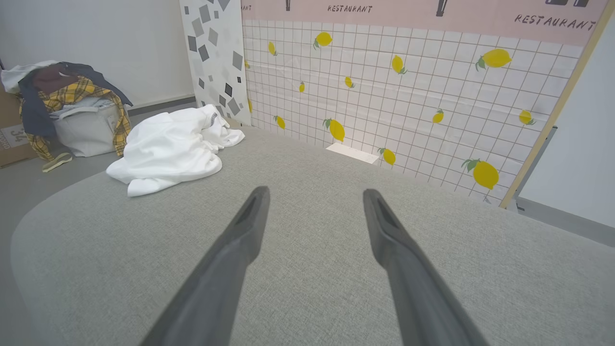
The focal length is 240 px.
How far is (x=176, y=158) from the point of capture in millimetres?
377

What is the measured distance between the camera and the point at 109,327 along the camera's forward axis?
0.22 meters

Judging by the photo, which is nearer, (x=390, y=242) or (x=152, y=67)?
(x=390, y=242)

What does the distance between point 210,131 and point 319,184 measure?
24.7 cm

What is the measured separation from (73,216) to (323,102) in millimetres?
895

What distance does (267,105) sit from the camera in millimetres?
1235

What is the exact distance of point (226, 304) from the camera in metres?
0.07

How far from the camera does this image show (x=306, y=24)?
0.94 metres

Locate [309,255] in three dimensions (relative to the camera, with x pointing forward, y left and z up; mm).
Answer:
(276, -2, -97)

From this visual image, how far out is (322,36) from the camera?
0.92m

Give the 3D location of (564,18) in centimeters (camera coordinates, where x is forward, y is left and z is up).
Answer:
(54.8, -63.7, 38.4)

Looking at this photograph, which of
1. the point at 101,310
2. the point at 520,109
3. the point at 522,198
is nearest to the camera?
the point at 101,310

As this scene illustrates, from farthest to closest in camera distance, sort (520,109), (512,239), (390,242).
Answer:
1. (520,109)
2. (512,239)
3. (390,242)

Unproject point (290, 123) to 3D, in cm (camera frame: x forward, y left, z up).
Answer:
(119.6, 8.9, 24.6)

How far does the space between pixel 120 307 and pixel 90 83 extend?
1317 millimetres

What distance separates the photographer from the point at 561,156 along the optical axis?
78.1cm

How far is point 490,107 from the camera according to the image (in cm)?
71.4

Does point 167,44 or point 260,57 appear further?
point 167,44

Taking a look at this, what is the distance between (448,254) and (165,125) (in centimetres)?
45.7

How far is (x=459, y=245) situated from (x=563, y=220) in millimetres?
943

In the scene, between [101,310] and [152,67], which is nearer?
[101,310]

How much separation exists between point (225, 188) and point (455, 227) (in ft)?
1.14

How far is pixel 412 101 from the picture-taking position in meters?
0.83
